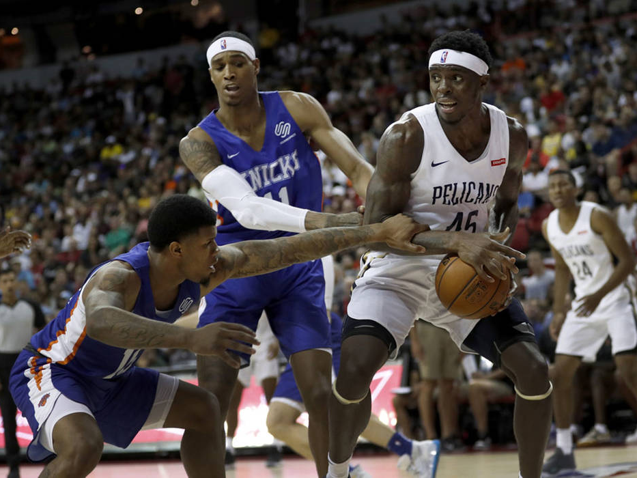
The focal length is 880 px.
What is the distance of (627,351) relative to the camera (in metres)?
7.38

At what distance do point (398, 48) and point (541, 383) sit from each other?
1678cm

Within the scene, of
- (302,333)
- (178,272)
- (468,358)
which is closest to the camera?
(178,272)

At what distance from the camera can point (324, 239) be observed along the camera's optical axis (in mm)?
4098

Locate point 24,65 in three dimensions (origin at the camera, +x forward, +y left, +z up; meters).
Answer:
(29.58, 9.86, 5.81)

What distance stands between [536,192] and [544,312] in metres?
3.19

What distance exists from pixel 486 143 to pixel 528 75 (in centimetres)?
1276

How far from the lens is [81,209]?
1885cm

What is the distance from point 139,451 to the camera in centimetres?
1011

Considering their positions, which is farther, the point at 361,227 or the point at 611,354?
the point at 611,354

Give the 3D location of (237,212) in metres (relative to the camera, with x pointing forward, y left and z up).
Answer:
(4.63, 0.42, 0.14)

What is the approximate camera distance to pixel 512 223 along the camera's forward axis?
4.89m

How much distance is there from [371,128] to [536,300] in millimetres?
8042

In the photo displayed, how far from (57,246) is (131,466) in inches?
364

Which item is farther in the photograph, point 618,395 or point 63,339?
point 618,395

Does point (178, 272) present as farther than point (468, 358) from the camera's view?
No

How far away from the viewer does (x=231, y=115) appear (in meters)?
5.02

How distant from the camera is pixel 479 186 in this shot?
446cm

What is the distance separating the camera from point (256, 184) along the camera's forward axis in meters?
4.92

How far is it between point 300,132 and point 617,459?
14.4 feet

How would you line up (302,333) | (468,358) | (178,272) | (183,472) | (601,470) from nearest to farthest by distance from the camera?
1. (178,272)
2. (302,333)
3. (601,470)
4. (183,472)
5. (468,358)

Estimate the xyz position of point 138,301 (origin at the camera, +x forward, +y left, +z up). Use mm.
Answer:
(3900, 794, -276)

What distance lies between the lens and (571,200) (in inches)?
297
